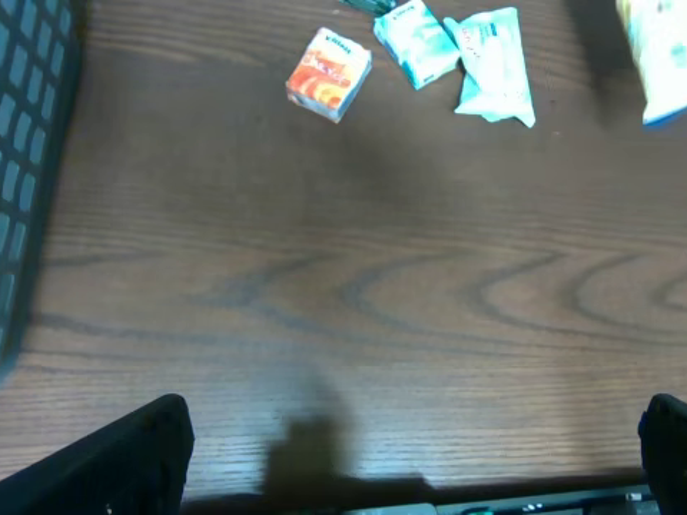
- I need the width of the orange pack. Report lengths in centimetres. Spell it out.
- Six centimetres
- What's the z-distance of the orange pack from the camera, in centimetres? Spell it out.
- Forty-two centimetres
